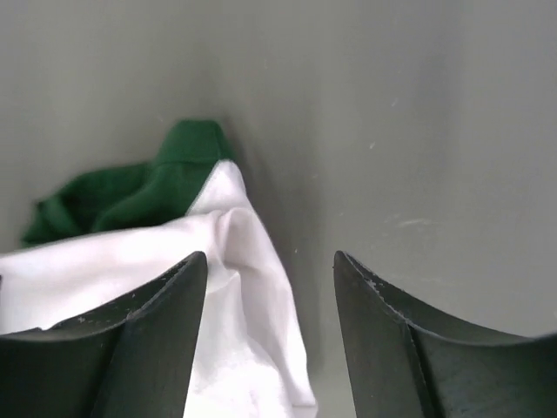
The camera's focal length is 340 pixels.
The left-right offset of the dark green garment near (151, 193) with respect to the end effector is 6.9 cm to the left.
The off-center distance of the white fabric near (248, 374) from the gripper centerline is 1.2 cm to the left.
The forward offset of the dark green garment near (151, 193) from the gripper's fingertips along the tool axis is 5.3 cm.
